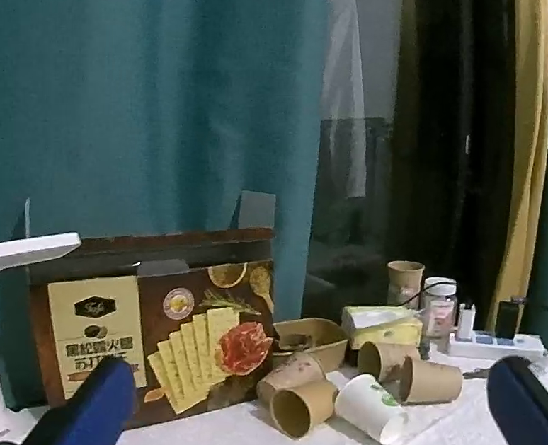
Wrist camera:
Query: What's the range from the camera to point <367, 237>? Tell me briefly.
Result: I'd estimate 155 centimeters.
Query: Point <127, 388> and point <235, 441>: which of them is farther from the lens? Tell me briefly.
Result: Point <235, 441>, it's more distant.
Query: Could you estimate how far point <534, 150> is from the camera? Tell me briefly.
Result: It's 103 centimeters away.
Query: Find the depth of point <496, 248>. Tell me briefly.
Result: Close to 116 centimeters.
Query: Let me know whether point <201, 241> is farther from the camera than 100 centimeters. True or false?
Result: False
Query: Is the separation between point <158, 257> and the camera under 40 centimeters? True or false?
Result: False
